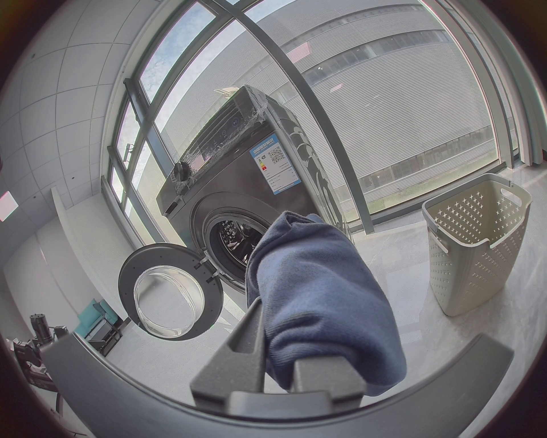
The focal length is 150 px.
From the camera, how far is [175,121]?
3.857 feet

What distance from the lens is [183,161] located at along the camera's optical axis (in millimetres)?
372

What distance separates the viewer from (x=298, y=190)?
298mm

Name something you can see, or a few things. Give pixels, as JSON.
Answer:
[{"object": "basket", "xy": [476, 244]}, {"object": "garment", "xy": [319, 290]}]

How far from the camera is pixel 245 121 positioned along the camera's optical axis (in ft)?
0.84

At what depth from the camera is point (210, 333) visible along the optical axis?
2.630 feet

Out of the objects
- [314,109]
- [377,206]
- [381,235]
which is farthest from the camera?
[377,206]

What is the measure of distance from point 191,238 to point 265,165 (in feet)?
1.49

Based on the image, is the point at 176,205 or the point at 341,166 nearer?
the point at 176,205

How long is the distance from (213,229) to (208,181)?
0.20 metres

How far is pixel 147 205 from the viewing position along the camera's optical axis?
6.632ft

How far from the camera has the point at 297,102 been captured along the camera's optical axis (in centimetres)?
78.8

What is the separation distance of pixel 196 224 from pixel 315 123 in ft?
2.90

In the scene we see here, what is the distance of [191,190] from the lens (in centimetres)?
41.0

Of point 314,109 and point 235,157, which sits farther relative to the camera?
point 314,109

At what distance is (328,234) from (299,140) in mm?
361

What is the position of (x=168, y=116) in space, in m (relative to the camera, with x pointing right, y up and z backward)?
(-1.124, 1.090, -1.173)

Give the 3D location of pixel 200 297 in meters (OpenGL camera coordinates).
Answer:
(-0.300, -0.323, -0.524)
